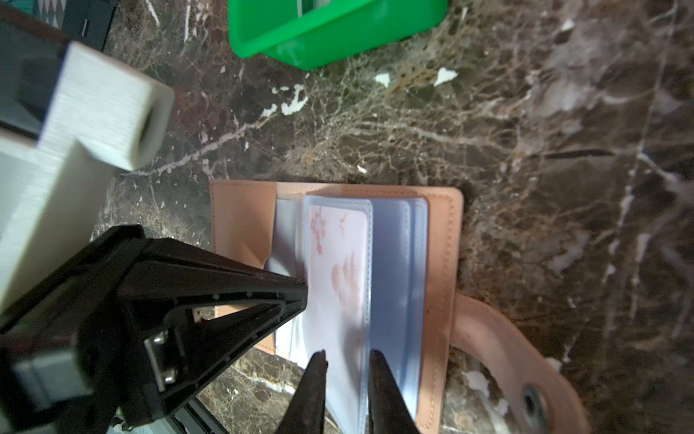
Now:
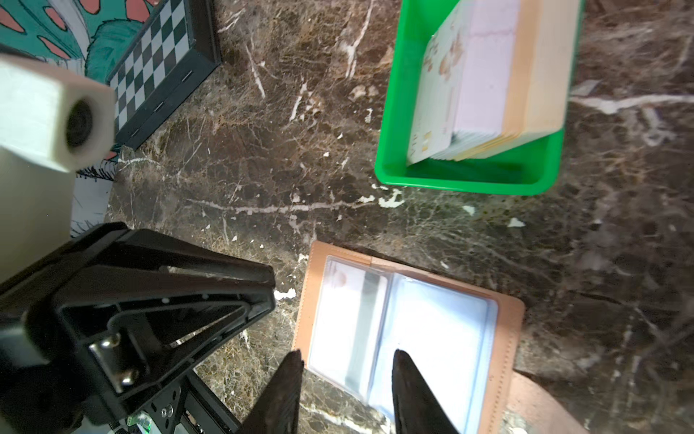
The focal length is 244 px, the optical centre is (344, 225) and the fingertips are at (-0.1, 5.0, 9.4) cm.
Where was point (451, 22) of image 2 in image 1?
out of view
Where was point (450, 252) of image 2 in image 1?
[367, 150]
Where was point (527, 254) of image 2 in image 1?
[465, 118]
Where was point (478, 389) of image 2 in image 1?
[414, 329]
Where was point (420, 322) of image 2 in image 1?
[337, 253]
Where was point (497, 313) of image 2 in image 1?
[427, 217]
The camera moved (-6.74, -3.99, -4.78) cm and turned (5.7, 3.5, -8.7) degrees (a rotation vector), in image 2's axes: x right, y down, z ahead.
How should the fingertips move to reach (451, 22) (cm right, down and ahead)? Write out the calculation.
Match in image 1: out of view, so can't triangulate
Estimated depth ≈ 15.6 cm
Right of the camera ≈ 6.9 cm
Down from the camera ≈ -12.2 cm
From the fingertips = (right, down, depth) - fingertips = (6.9, -12.2, 15.6) - (-0.1, 5.0, 9.4) = (7.0, -17.2, 6.2) cm
Between the fingers? no
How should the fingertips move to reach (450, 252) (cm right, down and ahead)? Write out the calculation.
Match in image 1: (367, 150)
Lens distortion: small
Without the rotation = (367, 150) rotated by (-5.7, -3.5, 8.7) degrees = (361, 179)
Shift in x = 361 - 450 = -89 px
Pixels from centre = 361 - 344 = 17 px
Depth = (focal length × move right - pixels from centre × move ahead) / shift = (244 × (-6.74) - 17 × (-4.78)) / (-89) = (-1644.56 - (-81.26)) / (-89) = -1563.3 / (-89) = 17.6 cm
Right of the camera = (x - centre x) × depth / focal length = (450 - 344) × 17.6 / 244 = 7.6 cm
Down from the camera = (y - centre y) × depth / focal length = (252 - 225) × 17.6 / 244 = 1.9 cm
From the fingertips = (right, down, depth) - fingertips = (7.6, 1.9, 17.6) - (-0.1, 5.0, 9.4) = (7.7, -3.1, 8.2) cm
Between the fingers? no
